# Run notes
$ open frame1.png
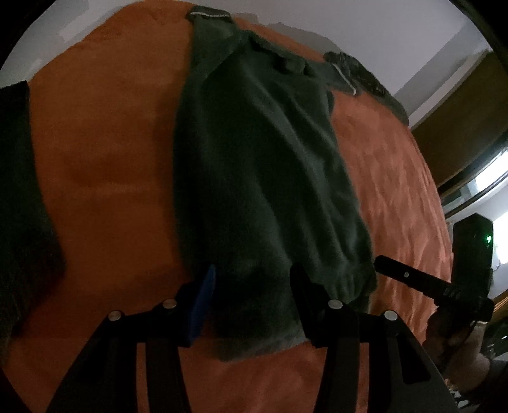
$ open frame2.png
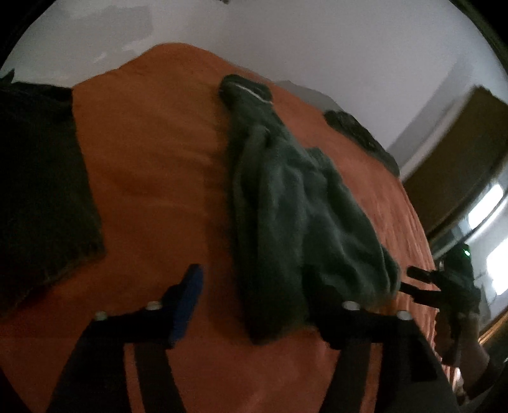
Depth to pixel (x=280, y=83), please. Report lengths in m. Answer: approximately 1.029 m
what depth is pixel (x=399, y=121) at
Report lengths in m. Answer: approximately 1.076 m
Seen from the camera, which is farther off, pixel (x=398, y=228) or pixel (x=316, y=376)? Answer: pixel (x=398, y=228)
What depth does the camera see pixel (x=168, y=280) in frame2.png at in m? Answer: approximately 0.172 m
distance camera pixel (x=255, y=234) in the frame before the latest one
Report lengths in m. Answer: approximately 0.164 m
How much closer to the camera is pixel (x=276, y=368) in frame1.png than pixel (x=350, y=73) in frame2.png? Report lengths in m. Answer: 0.743 m
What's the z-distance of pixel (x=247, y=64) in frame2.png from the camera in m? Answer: approximately 0.943 m
